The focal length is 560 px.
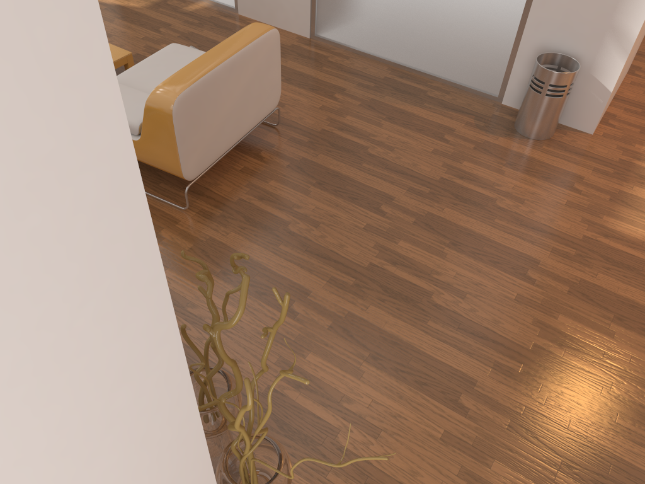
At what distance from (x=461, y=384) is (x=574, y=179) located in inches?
62.6

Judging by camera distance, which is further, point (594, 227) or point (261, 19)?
point (261, 19)

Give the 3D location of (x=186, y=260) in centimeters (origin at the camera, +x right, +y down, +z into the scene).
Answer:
(-64, 9, 263)

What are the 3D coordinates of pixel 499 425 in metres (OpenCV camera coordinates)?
(0.67, 0.69, 2.10)

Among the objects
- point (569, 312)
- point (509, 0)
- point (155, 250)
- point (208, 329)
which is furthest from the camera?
point (509, 0)

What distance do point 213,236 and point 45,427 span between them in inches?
85.3

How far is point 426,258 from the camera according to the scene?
2.70 m

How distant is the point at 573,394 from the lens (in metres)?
2.21

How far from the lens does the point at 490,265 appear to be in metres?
2.68

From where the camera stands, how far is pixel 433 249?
275 cm

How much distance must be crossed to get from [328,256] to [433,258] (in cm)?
51

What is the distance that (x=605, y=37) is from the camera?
3.14 metres

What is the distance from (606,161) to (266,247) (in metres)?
2.11

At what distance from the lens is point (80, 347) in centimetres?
60

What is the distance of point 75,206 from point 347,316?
1985 millimetres

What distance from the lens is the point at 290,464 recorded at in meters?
1.46

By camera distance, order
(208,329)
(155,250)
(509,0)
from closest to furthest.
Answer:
1. (155,250)
2. (208,329)
3. (509,0)

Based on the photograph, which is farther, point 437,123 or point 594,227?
point 437,123

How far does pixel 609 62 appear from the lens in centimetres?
321

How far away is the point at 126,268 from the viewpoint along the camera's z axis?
0.61 metres

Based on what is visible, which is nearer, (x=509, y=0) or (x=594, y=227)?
(x=594, y=227)

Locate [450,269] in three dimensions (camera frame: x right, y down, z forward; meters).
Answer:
(0.61, 0.13, 2.65)

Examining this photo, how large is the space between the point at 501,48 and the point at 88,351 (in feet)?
11.5
